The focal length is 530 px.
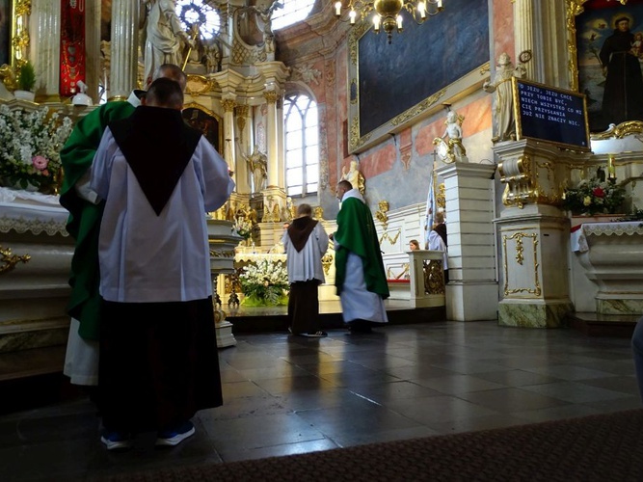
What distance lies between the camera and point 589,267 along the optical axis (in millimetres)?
6493

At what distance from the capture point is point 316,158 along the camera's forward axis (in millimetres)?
17952

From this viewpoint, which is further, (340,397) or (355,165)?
(355,165)

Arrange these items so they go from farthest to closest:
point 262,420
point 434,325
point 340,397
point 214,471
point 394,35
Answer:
1. point 394,35
2. point 434,325
3. point 340,397
4. point 262,420
5. point 214,471

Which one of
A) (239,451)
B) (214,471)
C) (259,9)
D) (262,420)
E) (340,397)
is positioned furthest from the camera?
(259,9)

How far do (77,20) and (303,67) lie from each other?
502 inches

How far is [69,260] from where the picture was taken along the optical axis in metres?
3.66

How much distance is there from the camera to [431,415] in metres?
2.50

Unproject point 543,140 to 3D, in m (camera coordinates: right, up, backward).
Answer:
(3.06, 1.39, -7.29)

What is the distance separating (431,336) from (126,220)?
437cm

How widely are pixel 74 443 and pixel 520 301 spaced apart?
616 centimetres

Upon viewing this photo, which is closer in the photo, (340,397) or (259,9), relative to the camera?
(340,397)

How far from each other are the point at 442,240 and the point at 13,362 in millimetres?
7596

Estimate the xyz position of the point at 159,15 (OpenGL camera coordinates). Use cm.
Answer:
(-176, 244, -569)

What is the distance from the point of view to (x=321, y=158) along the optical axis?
1727cm

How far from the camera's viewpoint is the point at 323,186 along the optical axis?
1699cm

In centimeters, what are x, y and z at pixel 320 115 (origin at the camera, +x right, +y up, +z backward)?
(-3, 417, -1742)

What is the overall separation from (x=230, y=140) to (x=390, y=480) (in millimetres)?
17613

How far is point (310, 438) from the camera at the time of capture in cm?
218

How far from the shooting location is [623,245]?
6163mm

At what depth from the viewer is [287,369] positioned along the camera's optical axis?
3.85m

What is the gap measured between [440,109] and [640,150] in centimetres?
492
